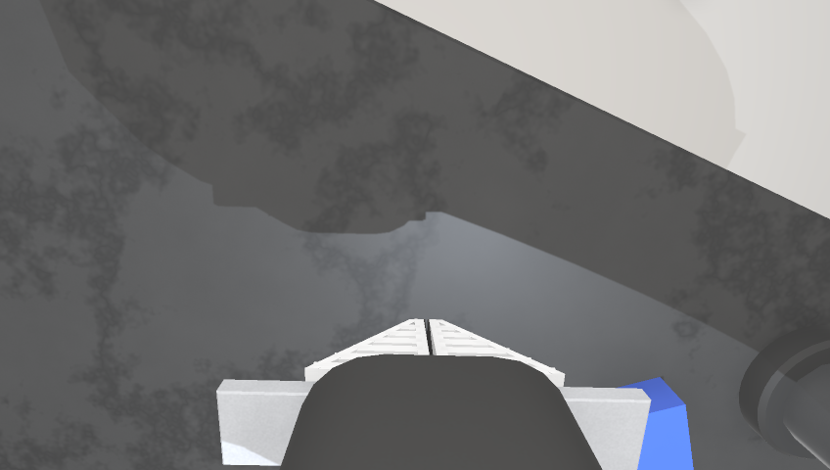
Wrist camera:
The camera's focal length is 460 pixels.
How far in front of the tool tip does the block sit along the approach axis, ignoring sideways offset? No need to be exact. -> Approximately 8 cm.
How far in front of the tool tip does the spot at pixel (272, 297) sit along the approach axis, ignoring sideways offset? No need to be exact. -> Approximately 11 cm.
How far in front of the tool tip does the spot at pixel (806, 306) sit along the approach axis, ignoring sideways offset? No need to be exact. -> Approximately 11 cm.
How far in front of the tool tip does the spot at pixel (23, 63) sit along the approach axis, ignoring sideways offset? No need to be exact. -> Approximately 10 cm.
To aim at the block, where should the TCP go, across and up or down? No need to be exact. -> Right: 15 cm / down: 11 cm.
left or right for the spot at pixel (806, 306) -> Right.
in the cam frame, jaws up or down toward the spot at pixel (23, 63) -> Up.
